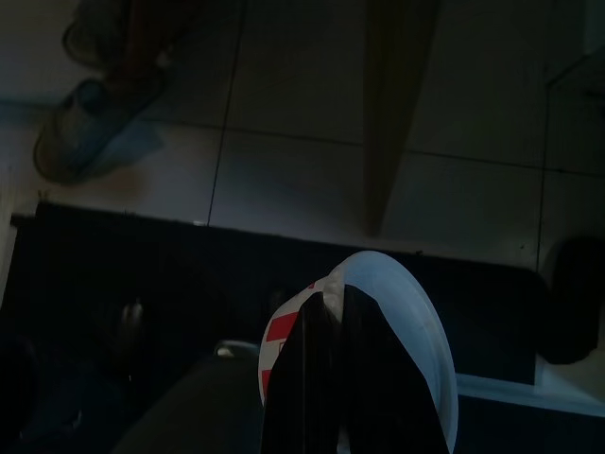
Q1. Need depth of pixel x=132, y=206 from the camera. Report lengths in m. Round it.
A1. 0.59

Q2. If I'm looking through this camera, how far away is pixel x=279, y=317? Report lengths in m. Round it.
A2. 0.14

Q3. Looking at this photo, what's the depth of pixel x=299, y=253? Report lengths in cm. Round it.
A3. 57

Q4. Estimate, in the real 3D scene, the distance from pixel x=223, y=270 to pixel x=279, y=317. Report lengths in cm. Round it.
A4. 45

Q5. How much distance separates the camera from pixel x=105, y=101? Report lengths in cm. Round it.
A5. 57

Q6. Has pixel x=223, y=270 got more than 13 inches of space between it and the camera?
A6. yes

